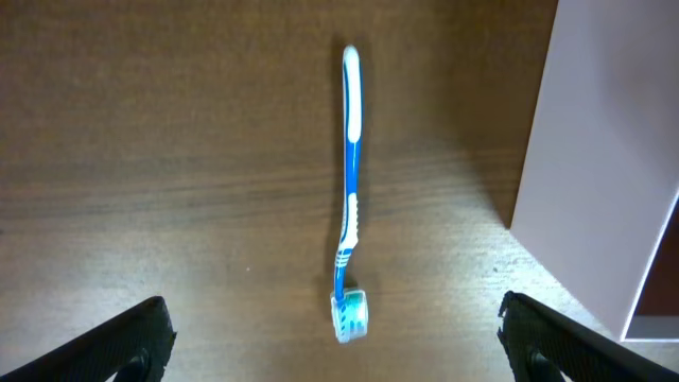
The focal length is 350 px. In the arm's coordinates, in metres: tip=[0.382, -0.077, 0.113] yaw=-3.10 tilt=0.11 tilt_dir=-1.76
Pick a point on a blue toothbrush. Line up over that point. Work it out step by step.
Blue toothbrush: at (347, 298)
Going straight down, the gripper lands at: (334, 177)
Offset right in the image ≈ 0.009 m
Offset up in the image ≈ -0.084 m
Image right, in the arm's axes = (cos(yaw), sin(yaw)) = (cos(-3.10), sin(-3.10)) = (-0.999, -0.042)
Image up, in the arm's axes = (-sin(yaw), cos(yaw)) = (0.042, -0.999)
Move = offset right · image right + offset up · image up = 0.009 · (-0.999, -0.042) + (-0.084) · (0.042, -0.999) = (-0.013, 0.084) m
Target = tip + move = (0.382, -0.077) + (-0.013, 0.084) = (0.369, 0.007) m
Distance to move = √((-0.013)² + 0.084²) = 0.085 m
Already lined up (within 0.02 m)? 0.085 ≥ 0.02, so no
